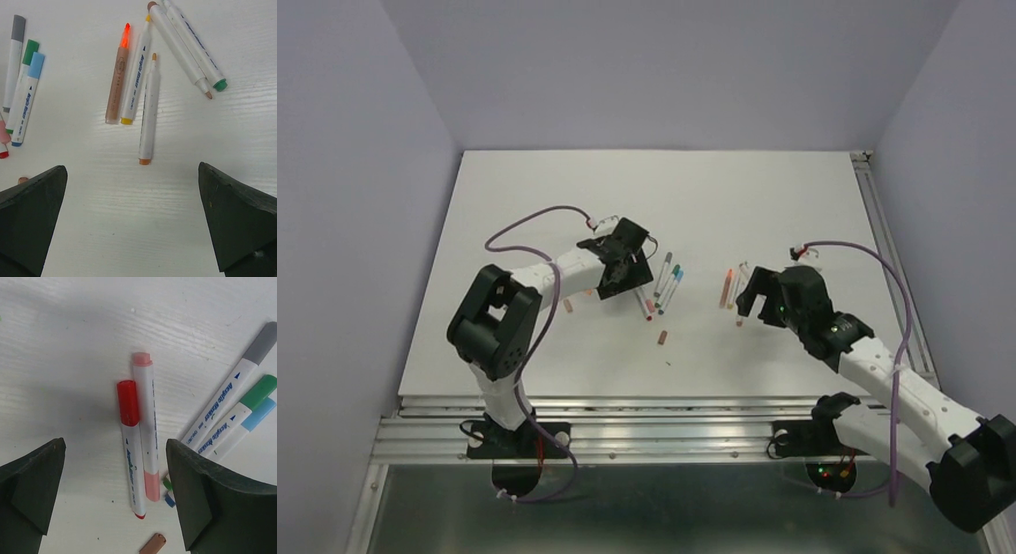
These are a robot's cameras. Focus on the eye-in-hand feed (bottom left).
The distance between the lens and the pink-capped white marker pen located at (147, 422) is one hundred sixty-five millimetres.
Of the green-capped pen located at (260, 391) and pixel (243, 545), the shallower in depth is pixel (243, 545).
In this image, pixel (241, 433) is behind the glossy red cap located at (128, 403) by roughly thirty-five millimetres.
The direct distance between the glossy red cap located at (128, 403) and the pink-capped white marker pen located at (147, 422) works out to twenty-two millimetres.
The range from the camera to the small brown cap located at (152, 544) is two hundred twenty millimetres.
